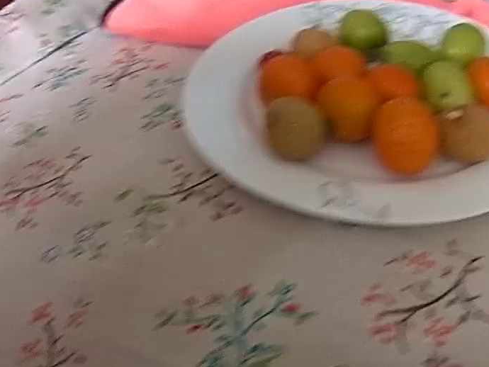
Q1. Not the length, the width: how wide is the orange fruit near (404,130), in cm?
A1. 2.9 centimetres

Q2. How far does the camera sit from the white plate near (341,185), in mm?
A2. 225 millimetres

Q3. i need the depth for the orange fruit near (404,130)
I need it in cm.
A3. 21.6 centimetres

